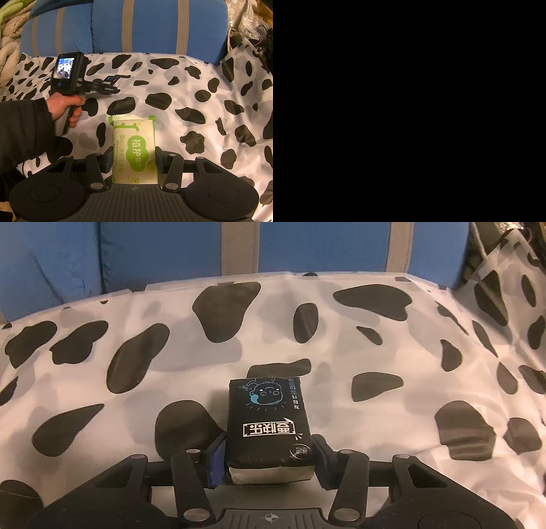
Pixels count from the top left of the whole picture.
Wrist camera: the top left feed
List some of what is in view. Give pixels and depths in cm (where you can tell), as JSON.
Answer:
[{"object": "dark sleeve", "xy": [25, 128], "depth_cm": 17.0}, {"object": "tissue pack", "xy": [111, 80], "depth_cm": 39.7}, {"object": "pale quilt", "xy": [8, 46]}]

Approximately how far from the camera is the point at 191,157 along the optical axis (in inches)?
9.40

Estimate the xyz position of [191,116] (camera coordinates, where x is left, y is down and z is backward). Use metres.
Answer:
(-0.146, -0.005, -0.307)

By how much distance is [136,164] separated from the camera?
4.86 inches

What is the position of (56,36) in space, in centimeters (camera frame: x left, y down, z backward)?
(41.8, -44.2, -48.0)

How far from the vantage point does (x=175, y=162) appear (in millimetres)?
84

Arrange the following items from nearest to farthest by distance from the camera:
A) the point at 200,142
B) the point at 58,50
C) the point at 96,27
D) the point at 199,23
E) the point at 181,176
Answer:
the point at 181,176 < the point at 200,142 < the point at 199,23 < the point at 96,27 < the point at 58,50

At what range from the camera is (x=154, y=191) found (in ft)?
0.178

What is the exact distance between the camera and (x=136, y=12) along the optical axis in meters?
0.375

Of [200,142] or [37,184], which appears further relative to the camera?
[200,142]

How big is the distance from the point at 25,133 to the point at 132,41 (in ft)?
1.605

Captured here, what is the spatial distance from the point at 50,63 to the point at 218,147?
837 mm

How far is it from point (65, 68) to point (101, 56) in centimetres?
35.1

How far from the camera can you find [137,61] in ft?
1.549

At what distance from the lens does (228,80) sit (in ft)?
1.175

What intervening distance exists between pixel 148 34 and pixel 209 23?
0.248 metres

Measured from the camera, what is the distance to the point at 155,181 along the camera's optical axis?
0.118 m

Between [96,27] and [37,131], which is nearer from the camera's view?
[37,131]
